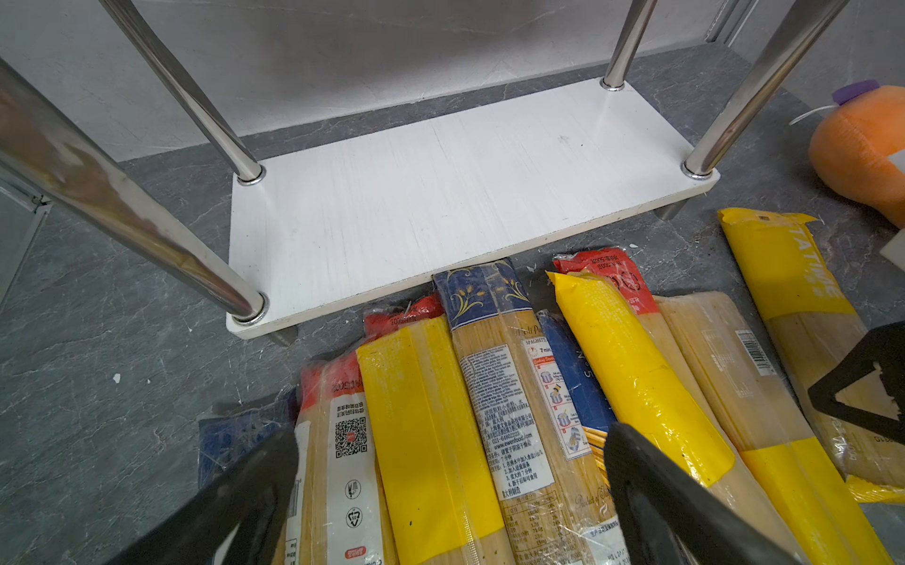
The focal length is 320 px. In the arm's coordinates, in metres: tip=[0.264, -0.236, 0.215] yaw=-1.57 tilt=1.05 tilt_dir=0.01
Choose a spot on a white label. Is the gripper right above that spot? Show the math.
White label: at (516, 456)
Where the gripper would land: (453, 474)
Gap right in the image ≈ 0.041 m
Gap up in the image ≈ 0.009 m
Image right, in the arm's axes = (cos(yaw), sin(yaw)) = (cos(-1.57), sin(-1.57)) = (0.001, -1.000)
Image up, in the arm's axes = (-sin(yaw), cos(yaw)) = (1.000, 0.001)
Move = gap right * image right + gap up * image up = 0.041 * (0.001, -1.000) + 0.009 * (1.000, 0.001) = (0.009, -0.041) m
Target = tip + move = (0.264, -0.236) + (0.009, -0.041) = (0.273, -0.277) m
Distance to move = sqrt(0.009^2 + (-0.041)^2) = 0.042 m
Lined up (within 0.02 m)? 0.042 >= 0.02, so no
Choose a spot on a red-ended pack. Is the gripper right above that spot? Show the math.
Red-ended pack: at (608, 263)
Where the gripper would land: (453, 474)
Gap right in the image ≈ 0.158 m
Gap up in the image ≈ 0.169 m
Image right, in the arm's axes = (cos(yaw), sin(yaw)) = (cos(-1.57), sin(-1.57)) = (0.001, -1.000)
Image up, in the arm's axes = (-sin(yaw), cos(yaw)) = (1.000, 0.001)
Move = gap right * image right + gap up * image up = 0.158 * (0.001, -1.000) + 0.169 * (1.000, 0.001) = (0.169, -0.158) m
Target = tip + move = (0.264, -0.236) + (0.169, -0.158) = (0.433, -0.394) m
Distance to move = sqrt(0.169^2 + (-0.158)^2) = 0.231 m
Lined up (within 0.02 m)? 0.231 >= 0.02, so no
